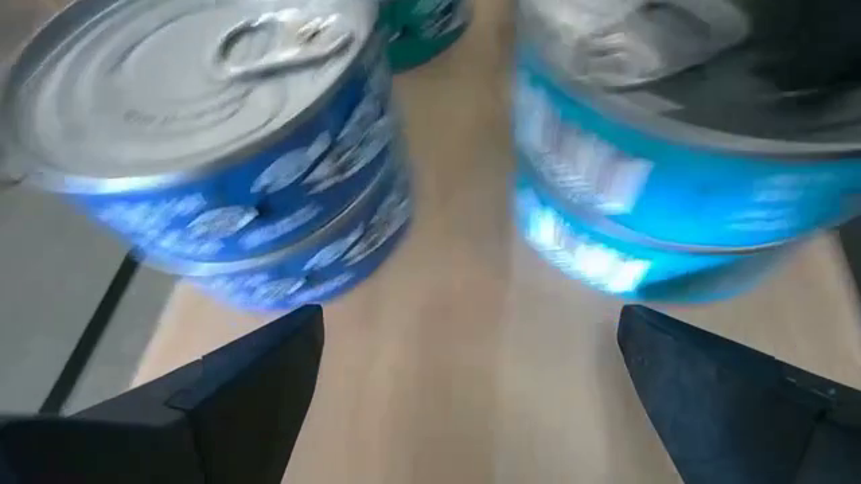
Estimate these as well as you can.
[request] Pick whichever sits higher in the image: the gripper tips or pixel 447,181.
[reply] pixel 447,181
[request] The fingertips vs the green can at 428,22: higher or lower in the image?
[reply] lower
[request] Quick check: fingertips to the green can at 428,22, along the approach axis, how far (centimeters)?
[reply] 9.1 centimeters
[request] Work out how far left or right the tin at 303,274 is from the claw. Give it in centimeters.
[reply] left by 4.4 centimeters
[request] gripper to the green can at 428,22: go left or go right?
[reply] left
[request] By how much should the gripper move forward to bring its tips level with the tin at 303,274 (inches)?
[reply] 0.3 inches
